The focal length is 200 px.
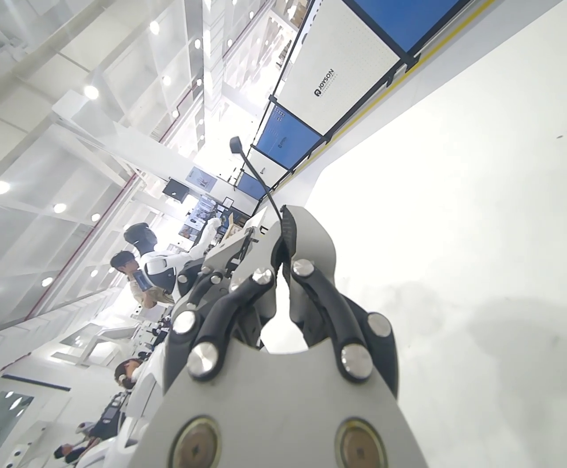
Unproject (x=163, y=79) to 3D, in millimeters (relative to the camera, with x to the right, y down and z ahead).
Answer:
(-2479, -2601, 3660)

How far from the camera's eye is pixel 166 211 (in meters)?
4.46

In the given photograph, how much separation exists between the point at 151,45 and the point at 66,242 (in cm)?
383.7

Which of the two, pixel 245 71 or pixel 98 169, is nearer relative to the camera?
pixel 98 169

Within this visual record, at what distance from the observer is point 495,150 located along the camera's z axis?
22.5 cm

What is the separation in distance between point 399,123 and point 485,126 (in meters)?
0.20

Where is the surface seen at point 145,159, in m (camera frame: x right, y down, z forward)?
(-2.575, -1.020, 3.343)

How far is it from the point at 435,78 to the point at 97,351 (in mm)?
6648

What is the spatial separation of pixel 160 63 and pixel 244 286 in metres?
4.92

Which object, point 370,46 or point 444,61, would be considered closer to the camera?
point 444,61

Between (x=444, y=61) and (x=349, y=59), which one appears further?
(x=349, y=59)

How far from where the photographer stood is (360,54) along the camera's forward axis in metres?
1.91

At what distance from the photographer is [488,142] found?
238 mm

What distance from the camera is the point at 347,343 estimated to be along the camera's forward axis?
61 millimetres

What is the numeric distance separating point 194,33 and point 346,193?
5131mm

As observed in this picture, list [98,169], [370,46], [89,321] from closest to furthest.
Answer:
[370,46]
[98,169]
[89,321]

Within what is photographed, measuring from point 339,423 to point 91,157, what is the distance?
4853 millimetres

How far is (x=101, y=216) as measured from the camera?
4.14 meters

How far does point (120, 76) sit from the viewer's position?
9.792ft

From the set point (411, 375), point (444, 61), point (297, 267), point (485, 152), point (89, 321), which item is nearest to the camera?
point (297, 267)

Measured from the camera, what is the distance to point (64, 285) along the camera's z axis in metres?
3.82

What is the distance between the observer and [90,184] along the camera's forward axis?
11.951ft

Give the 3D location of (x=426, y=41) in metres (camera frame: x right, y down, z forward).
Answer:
(1.118, -1.538, 1.707)
